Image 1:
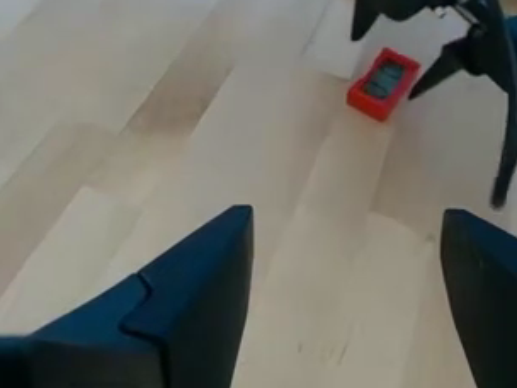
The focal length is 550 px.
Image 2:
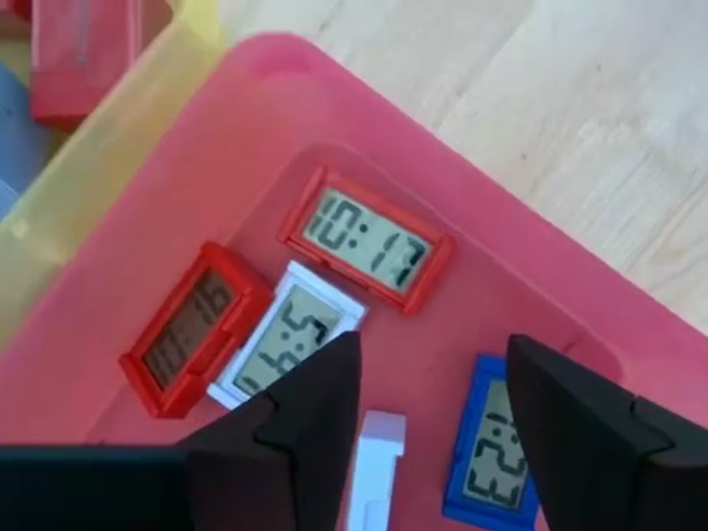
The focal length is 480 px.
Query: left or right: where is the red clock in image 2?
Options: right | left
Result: left
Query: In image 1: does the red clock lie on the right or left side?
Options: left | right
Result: right
